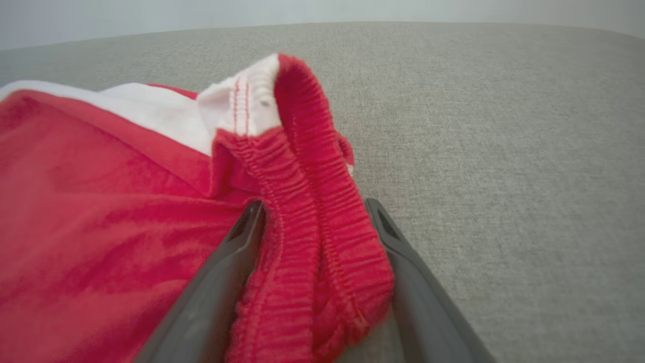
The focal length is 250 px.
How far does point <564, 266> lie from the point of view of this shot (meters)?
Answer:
0.088 m from the camera.
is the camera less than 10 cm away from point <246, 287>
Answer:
yes
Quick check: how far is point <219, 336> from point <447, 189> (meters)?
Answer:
Around 0.102 m.
